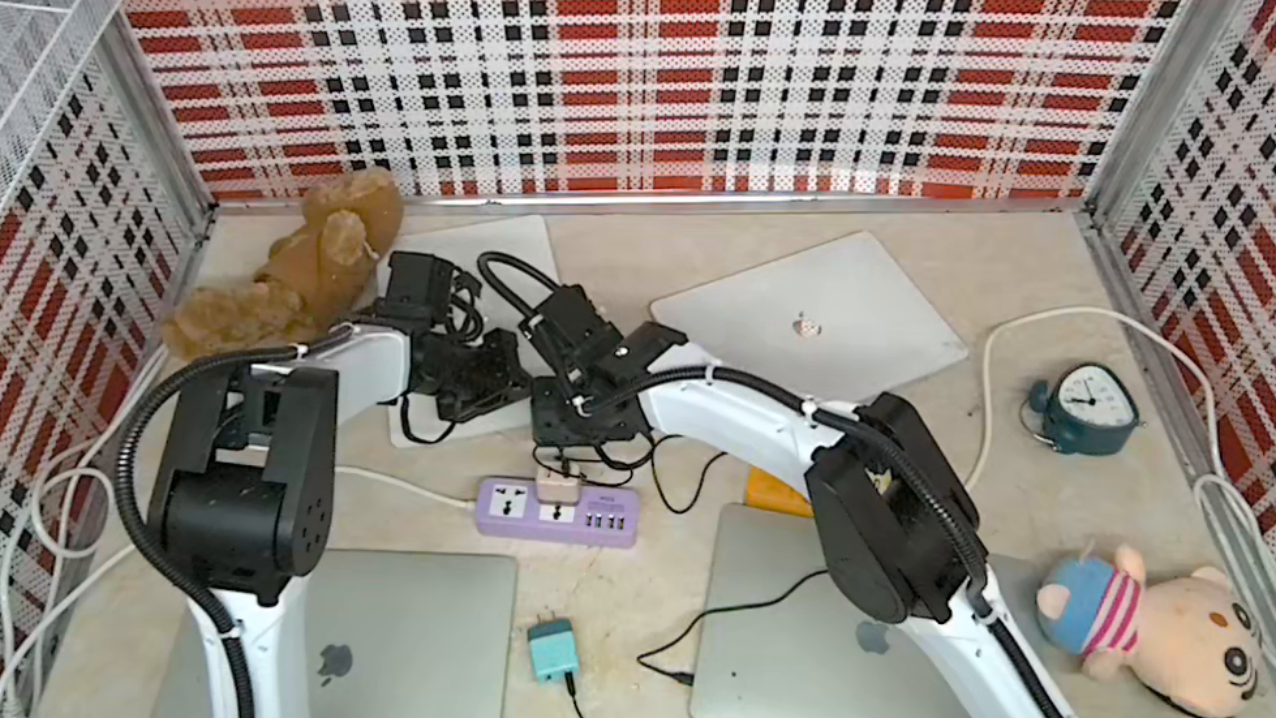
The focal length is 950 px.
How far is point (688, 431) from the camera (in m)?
0.724
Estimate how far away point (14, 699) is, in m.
0.872
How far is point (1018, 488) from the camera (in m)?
0.987
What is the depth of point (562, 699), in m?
0.840
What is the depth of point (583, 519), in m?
0.929
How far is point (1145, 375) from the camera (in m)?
1.088
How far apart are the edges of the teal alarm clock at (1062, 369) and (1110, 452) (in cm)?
9.6
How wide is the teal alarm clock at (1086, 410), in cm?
10.0
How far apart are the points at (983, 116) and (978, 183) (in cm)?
10.4
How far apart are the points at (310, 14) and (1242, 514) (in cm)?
113.5
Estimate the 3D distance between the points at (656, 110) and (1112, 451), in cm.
64.5
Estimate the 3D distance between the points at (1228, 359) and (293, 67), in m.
1.100
